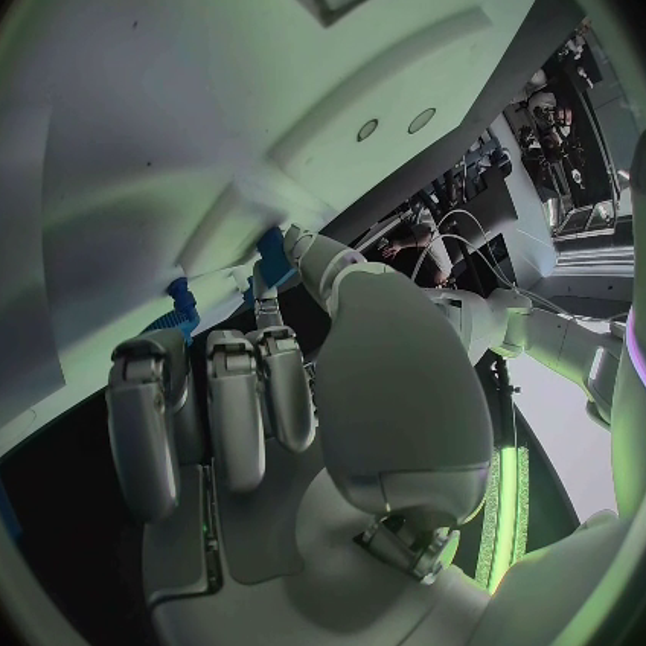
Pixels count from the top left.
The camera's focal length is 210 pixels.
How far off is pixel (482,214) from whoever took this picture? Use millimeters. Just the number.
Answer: 1021
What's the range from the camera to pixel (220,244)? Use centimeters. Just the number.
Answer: 9.4
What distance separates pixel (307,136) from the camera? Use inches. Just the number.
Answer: 2.6
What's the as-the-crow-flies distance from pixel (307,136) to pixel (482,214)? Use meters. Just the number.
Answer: 1.486
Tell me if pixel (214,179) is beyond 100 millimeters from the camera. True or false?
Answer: false
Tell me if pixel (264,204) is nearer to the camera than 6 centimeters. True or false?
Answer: false
